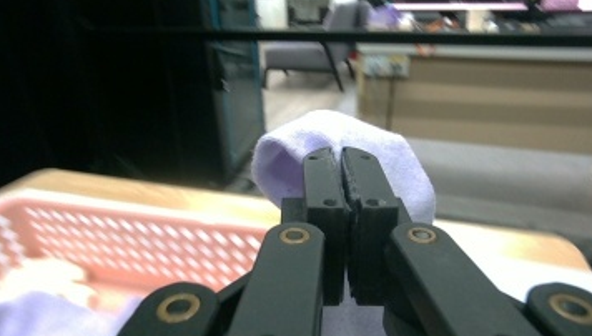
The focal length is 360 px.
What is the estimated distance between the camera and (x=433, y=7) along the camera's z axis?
1578 mm

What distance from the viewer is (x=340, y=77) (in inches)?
132.64

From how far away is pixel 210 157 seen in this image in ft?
5.045

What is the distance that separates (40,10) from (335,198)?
1.563 meters

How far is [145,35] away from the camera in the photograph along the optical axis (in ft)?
4.045

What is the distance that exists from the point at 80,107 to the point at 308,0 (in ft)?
12.786

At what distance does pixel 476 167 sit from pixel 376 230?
6.879ft

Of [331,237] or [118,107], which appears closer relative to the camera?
[331,237]

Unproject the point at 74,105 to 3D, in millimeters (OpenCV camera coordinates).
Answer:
(-861, -243, 1422)

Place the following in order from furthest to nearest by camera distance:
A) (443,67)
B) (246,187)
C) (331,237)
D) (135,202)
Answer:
(246,187) → (443,67) → (135,202) → (331,237)

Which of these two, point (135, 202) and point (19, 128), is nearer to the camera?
point (135, 202)

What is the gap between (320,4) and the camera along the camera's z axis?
4613 mm

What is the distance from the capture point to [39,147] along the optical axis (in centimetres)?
130.2

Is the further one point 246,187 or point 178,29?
point 246,187

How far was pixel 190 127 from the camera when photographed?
1467 millimetres

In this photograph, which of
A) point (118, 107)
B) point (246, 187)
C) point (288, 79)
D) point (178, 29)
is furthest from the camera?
point (288, 79)

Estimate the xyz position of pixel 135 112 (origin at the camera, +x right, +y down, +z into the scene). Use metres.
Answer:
(-0.627, -0.219, 1.431)

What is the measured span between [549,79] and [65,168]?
1824 millimetres

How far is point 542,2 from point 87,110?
6.584 feet

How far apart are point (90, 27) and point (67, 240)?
48.33 inches

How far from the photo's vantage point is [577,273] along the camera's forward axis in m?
0.336

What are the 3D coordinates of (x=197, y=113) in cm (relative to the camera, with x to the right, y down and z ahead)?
(-39.1, -21.5, 144.4)

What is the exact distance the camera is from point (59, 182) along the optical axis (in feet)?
1.947
